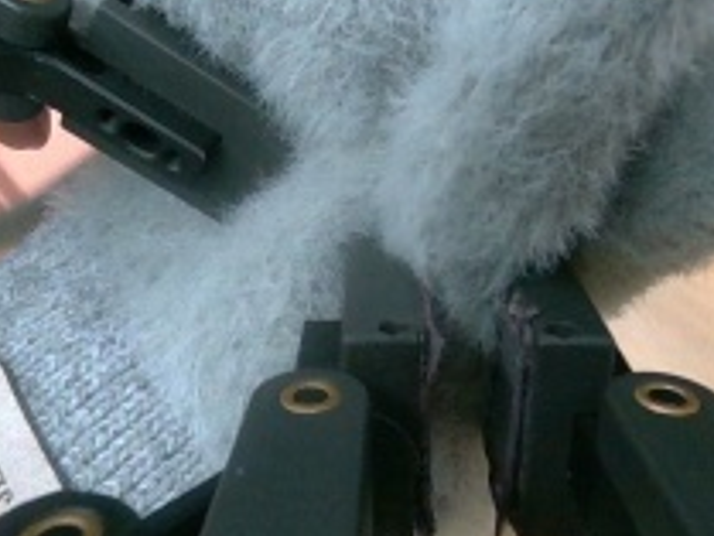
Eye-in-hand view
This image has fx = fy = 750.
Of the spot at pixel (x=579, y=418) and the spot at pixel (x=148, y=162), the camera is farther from the spot at pixel (x=148, y=162).
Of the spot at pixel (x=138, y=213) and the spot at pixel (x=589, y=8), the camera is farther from the spot at pixel (x=138, y=213).
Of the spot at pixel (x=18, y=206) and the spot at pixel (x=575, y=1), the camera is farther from the spot at pixel (x=18, y=206).
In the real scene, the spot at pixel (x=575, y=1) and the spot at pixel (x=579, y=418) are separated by 42 mm, point to point.
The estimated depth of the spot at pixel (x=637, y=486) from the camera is 62 mm.
